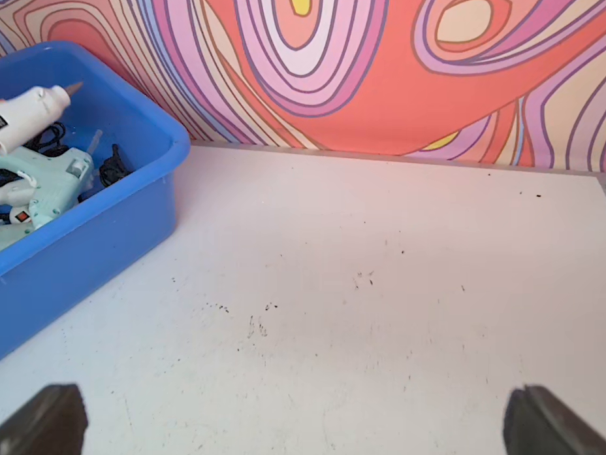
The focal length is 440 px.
How far does the camera sit from the white table at (309, 278)? I'd say 0.494 m.
Compute the depth of the spot at (203, 394) in camera coordinates. Somewhere near 0.419 m.
What's nearer the camera in this picture, the spot at (120, 191) or the spot at (426, 278)? The spot at (120, 191) is nearer.
How much more distant than the spot at (349, 270) is the spot at (496, 181)? Looks like 0.085 m.
Looking at this photo, what's the depth of the spot at (102, 98)? It's roughly 0.528 m from the lens.
